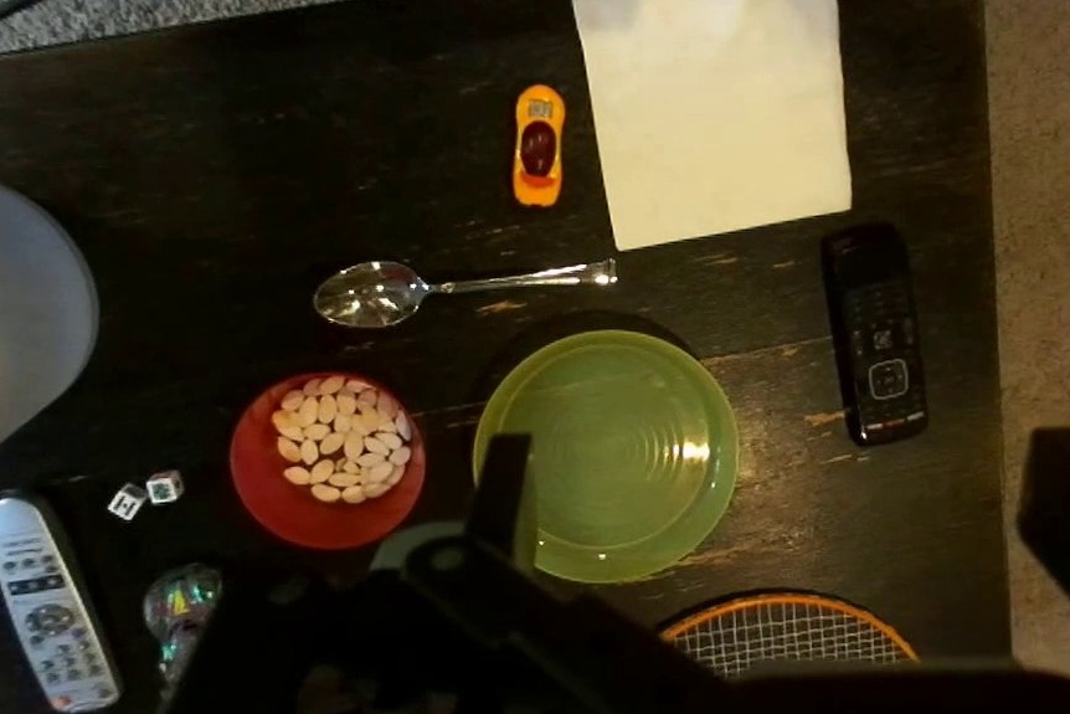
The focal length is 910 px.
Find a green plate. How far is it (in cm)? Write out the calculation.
Position in the image: (611, 458)
Opposite edges: (538, 350), (686, 556)
Size in the image = sqrt((686 - 538)^2 + (556 - 350)^2) = 254 px
Real size ≈ 18.7 cm
Distance = focal length * real size / size in the image = 910 * 18.7 / 254 = 67.0 cm
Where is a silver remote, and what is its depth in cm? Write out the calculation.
Position in the image: (52, 606)
Opposite edges: (11, 619), (84, 591)
Size in the image = sqrt((84 - 11)^2 + (619 - 591)^2) = 78 px
Real size ≈ 5.4 cm
Distance = focal length * real size / size in the image = 910 * 5.4 / 78 = 63.0 cm
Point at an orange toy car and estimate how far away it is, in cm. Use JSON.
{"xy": [539, 148], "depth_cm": 57.2}
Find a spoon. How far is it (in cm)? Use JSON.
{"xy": [375, 293], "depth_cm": 57.9}
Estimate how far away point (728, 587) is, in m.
0.687
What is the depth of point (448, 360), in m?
0.616
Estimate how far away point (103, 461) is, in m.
0.608
